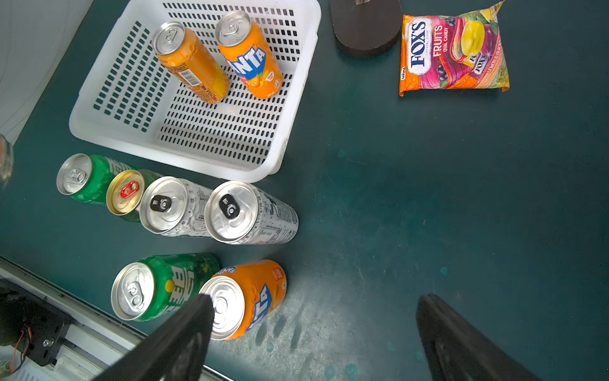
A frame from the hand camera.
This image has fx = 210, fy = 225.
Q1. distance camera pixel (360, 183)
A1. 33.7 cm

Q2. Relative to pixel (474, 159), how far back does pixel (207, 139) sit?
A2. 8.9 cm

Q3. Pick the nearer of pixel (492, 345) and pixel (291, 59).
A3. Pixel (492, 345)

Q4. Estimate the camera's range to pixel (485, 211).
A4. 29.7 cm

